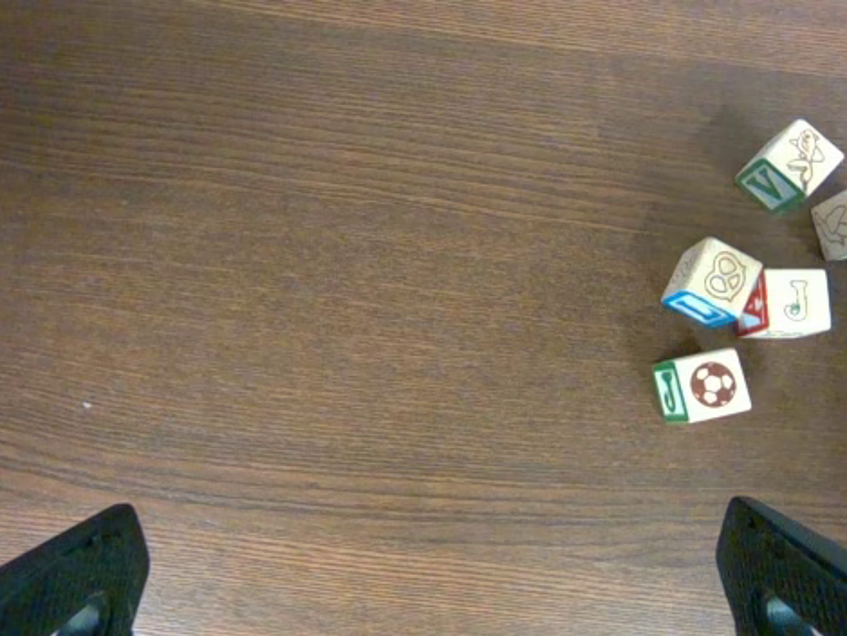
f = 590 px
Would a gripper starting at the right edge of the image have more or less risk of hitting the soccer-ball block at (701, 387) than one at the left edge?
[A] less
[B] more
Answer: B
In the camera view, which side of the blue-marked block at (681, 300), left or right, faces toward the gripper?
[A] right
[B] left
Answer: B
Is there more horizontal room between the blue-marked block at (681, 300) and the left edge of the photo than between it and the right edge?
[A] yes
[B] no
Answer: A
